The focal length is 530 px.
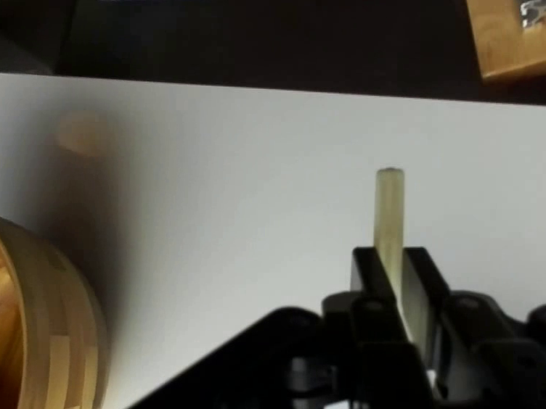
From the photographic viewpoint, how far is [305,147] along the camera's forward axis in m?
0.481

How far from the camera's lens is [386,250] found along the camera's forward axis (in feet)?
0.527

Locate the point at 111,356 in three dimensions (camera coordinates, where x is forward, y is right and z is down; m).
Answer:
(0.533, -0.160, 0.152)

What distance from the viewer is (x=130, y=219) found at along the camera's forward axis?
55.8 cm

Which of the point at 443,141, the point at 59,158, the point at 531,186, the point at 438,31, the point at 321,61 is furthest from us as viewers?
the point at 321,61

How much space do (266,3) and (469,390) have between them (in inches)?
63.08

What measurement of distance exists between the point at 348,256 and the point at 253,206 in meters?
0.104

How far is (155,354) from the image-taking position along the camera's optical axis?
1.673ft

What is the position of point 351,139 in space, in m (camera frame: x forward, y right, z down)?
(0.461, 0.069, -0.056)

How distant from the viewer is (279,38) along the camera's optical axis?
5.043 ft

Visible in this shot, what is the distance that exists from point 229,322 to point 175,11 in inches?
58.18

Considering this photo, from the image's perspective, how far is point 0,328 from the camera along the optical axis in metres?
0.602

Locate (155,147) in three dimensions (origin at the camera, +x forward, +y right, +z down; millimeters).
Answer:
(561, -121, -59)

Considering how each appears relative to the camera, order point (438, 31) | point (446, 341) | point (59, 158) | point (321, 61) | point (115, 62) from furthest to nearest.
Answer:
point (115, 62), point (321, 61), point (438, 31), point (59, 158), point (446, 341)

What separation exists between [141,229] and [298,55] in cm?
106.5

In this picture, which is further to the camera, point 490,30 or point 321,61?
point 321,61

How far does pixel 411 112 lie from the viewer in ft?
1.445

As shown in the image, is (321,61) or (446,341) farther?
(321,61)

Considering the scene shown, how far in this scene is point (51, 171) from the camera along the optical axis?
62.7 cm

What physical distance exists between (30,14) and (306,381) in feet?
4.105

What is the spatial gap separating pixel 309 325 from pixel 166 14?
1.791m

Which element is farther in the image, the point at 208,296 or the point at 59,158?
the point at 59,158

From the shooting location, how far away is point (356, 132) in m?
0.460
